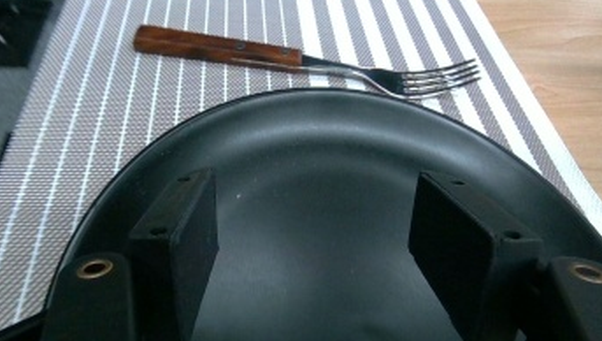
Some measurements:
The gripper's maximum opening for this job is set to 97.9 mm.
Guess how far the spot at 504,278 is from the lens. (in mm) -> 75
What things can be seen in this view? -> There is a fork, a dark plate, a striped placemat, part of a wooden surface and the gripper's two black fingers.
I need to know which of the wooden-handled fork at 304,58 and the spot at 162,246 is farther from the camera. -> wooden-handled fork at 304,58
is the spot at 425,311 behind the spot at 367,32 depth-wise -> No
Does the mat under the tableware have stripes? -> Yes, the mat has stripes.
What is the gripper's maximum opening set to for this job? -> The gripper's maximum opening is set to 97.9 mm.
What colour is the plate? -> The plate is black.
